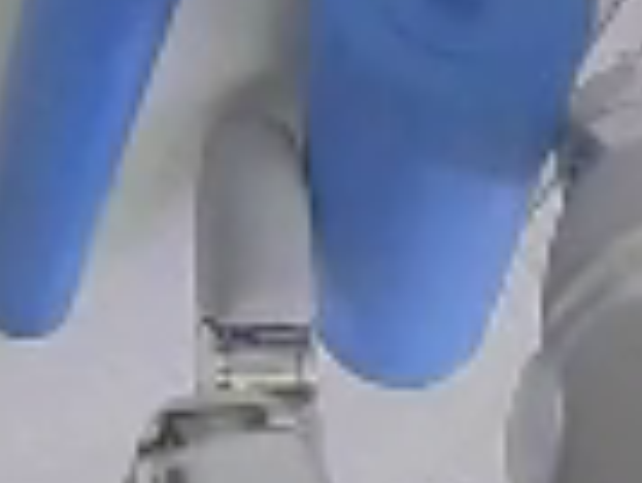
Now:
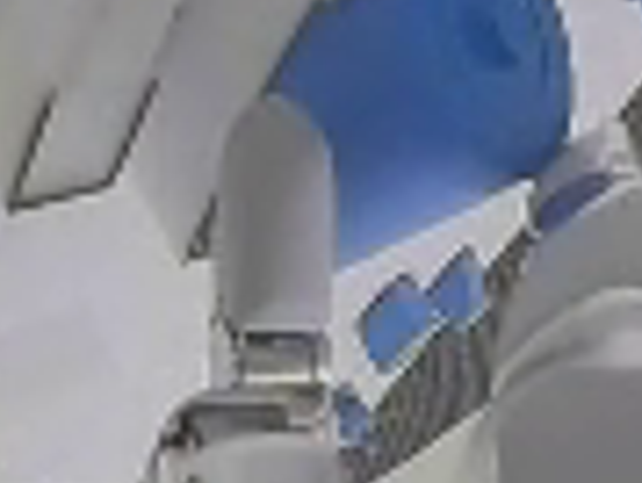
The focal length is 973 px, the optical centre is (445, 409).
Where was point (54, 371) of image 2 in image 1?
[394, 402]
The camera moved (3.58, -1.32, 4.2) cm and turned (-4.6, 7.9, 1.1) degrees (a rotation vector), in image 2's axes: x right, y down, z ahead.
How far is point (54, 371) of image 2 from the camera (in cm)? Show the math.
In image 1: (394, 402)
Lens distortion: too large to triangulate
Depth ≈ 19.2 cm
